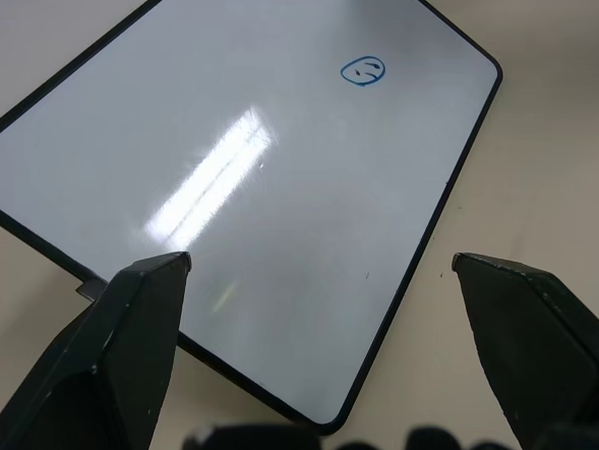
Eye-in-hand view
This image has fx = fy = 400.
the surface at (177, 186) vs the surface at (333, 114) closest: The surface at (177, 186).
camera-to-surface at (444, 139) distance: 10.0 inches.
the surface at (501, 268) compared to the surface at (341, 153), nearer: The surface at (501, 268).
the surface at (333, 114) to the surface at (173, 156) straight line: 3.8 inches.
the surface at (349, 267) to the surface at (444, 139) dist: 4.5 inches.
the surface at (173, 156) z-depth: 7.3 inches.
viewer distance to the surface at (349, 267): 7.8 inches.
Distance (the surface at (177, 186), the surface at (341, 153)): 3.6 inches.
